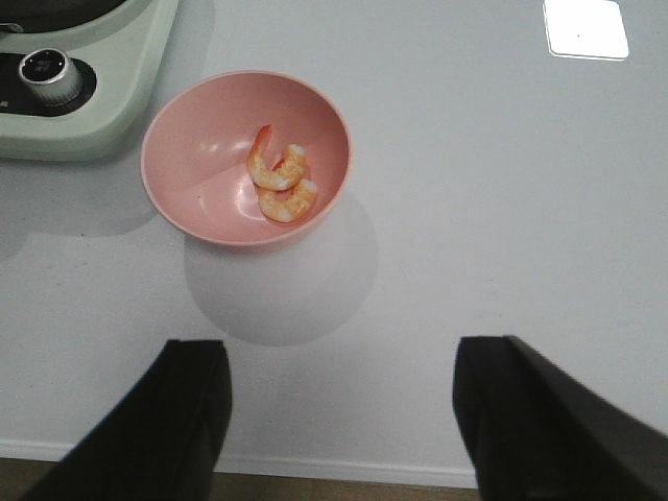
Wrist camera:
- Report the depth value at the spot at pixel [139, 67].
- 35.9 cm
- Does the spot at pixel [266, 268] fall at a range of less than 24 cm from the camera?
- Nope
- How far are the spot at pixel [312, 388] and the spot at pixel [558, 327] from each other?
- 17.0 cm
